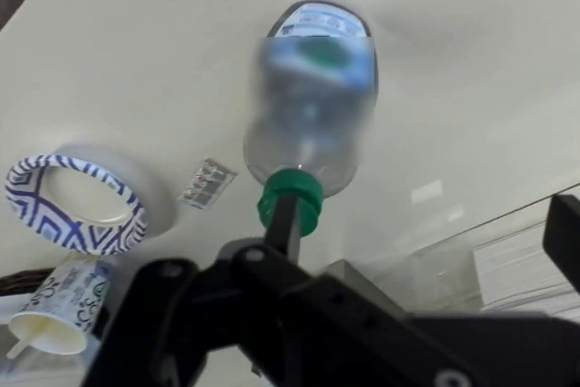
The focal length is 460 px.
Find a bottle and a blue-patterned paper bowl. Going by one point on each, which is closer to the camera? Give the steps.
Bottle: pixel (316, 58), depth ≈ 29.6 cm
Blue-patterned paper bowl: pixel (85, 234), depth ≈ 57.2 cm
Comparison: 29.6 < 57.2
Closer: bottle
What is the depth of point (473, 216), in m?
0.540
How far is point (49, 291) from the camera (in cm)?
54.7
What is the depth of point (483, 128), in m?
0.461
